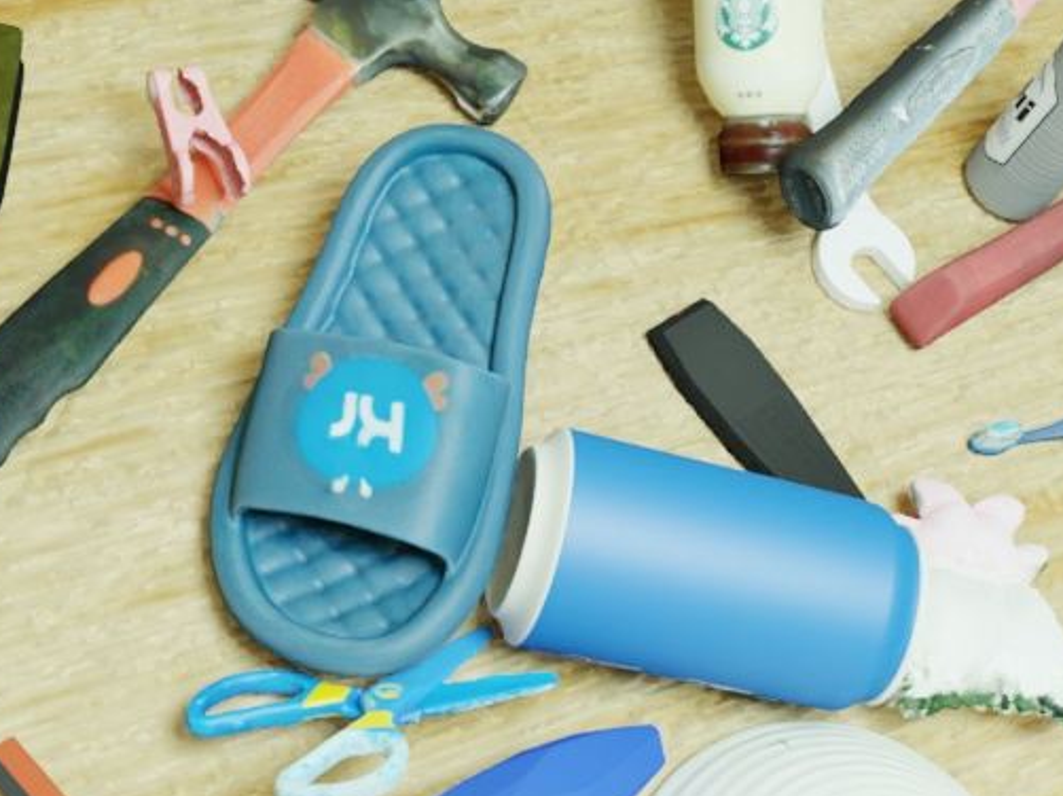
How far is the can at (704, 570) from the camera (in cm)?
70.0
